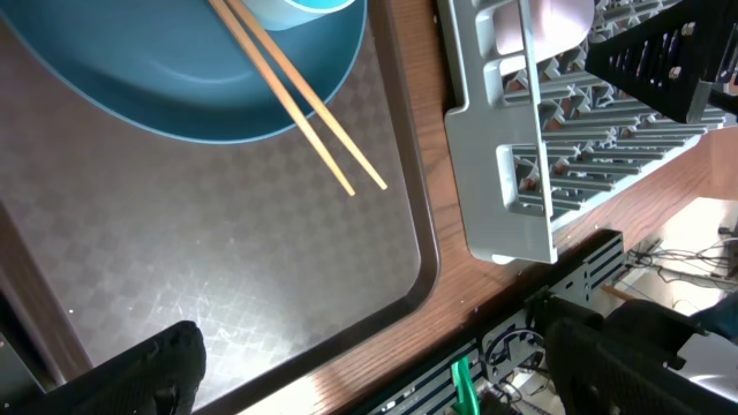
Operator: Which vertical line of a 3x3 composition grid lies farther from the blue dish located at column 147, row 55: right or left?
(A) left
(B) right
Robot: (B)
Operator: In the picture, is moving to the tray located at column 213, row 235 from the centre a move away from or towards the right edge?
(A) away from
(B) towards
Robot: (A)
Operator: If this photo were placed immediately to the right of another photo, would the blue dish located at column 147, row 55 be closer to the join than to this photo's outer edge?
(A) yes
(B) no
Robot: (A)
